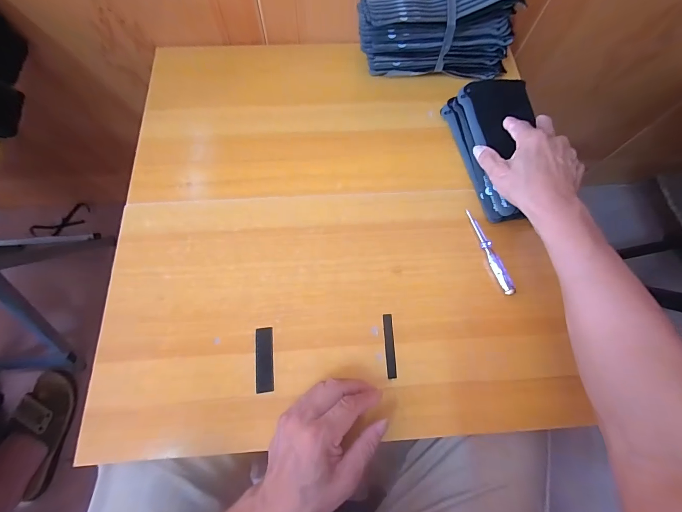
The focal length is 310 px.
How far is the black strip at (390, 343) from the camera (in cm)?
36.1
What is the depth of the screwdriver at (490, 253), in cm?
39.8
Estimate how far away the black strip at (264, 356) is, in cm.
35.2
